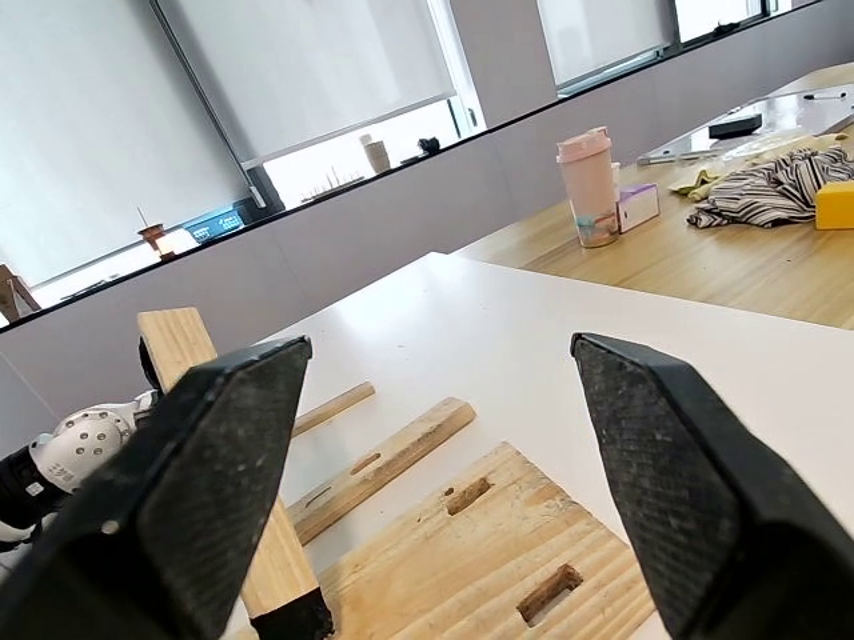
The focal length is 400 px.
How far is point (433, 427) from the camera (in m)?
0.394
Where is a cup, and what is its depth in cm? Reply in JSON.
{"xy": [582, 154], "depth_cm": 62.7}
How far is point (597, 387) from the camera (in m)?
0.089
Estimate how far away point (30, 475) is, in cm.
35.2
